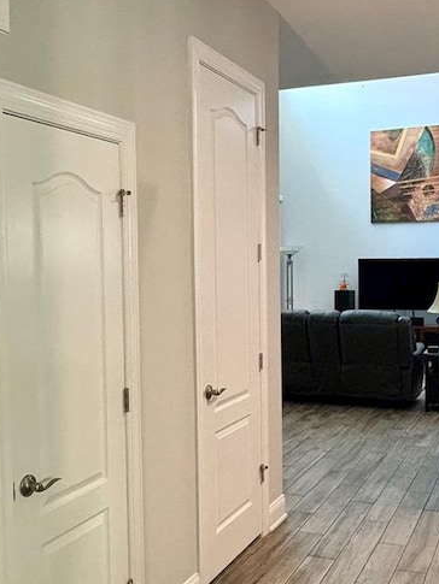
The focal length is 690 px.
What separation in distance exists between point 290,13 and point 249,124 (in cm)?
73

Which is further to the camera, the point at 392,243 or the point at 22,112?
the point at 392,243

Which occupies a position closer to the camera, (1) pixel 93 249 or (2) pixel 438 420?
(1) pixel 93 249

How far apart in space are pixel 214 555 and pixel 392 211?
7.66 meters

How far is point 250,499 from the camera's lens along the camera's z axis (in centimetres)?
368

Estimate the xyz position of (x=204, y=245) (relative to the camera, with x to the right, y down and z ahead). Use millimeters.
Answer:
(-66, -212, 3135)

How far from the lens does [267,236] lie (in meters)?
3.86

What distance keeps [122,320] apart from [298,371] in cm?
465

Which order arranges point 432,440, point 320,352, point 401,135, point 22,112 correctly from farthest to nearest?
point 401,135 → point 320,352 → point 432,440 → point 22,112

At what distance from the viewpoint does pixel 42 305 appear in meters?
2.16

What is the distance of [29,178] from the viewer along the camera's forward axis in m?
2.09

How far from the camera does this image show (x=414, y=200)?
992 centimetres

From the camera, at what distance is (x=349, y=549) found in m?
3.62

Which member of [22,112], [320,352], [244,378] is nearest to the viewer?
[22,112]

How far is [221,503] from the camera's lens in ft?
11.0

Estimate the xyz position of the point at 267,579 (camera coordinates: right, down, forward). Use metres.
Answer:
(0.23, 1.38, 3.32)

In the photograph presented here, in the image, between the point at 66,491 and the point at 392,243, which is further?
the point at 392,243

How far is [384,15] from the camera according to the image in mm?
3716

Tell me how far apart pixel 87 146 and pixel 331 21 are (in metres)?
2.13

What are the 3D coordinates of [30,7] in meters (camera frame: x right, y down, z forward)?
(-0.56, -0.85, 2.09)

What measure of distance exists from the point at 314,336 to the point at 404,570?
3548mm

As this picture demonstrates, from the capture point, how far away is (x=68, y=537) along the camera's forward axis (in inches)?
90.2

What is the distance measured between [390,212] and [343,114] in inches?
64.6
